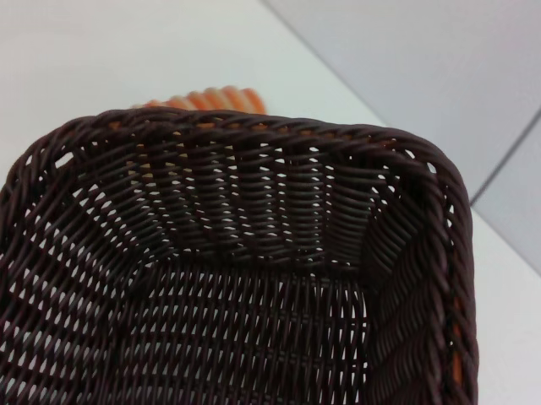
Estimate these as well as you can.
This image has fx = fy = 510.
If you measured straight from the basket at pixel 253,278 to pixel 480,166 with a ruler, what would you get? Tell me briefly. About 21.8cm, straight-line.
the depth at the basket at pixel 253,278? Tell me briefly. 36.5cm or so.
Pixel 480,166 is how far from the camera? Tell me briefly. I'd estimate 43.4cm.
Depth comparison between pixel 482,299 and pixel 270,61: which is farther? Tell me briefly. Pixel 270,61, it's more distant.
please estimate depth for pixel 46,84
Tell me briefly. Maybe 49.7cm.
